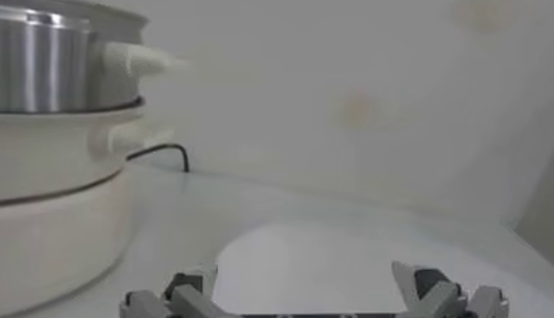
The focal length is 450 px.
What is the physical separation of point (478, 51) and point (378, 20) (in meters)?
0.154

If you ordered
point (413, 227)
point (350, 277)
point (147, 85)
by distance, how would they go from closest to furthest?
point (350, 277), point (413, 227), point (147, 85)

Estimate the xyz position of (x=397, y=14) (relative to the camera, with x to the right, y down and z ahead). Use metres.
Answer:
(0.176, -0.212, 0.650)

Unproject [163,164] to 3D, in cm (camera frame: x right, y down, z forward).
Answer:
(-18.6, 0.9, 73.5)

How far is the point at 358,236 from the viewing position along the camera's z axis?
1.785ft

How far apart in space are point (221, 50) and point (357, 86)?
0.701ft

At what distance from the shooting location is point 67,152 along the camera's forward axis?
0.309 meters

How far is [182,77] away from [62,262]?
1.383 ft

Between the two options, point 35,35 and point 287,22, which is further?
point 287,22

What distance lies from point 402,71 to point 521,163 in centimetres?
23.5

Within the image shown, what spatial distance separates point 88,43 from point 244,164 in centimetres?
43.1

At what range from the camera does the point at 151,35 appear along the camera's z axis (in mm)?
687

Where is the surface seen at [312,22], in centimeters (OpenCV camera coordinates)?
(5.3, -20.3, 66.3)

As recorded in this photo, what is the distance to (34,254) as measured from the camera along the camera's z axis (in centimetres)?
30.7

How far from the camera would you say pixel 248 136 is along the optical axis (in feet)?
2.331

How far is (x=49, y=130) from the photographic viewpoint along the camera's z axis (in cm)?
29.3

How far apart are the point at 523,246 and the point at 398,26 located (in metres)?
0.365

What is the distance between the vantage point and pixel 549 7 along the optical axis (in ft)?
2.069

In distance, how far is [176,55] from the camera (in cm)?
69.1

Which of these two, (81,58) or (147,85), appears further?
(147,85)

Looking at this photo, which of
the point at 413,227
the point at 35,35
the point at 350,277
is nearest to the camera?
the point at 35,35

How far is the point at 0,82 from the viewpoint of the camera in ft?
0.881

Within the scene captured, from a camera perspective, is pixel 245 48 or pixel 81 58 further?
pixel 245 48
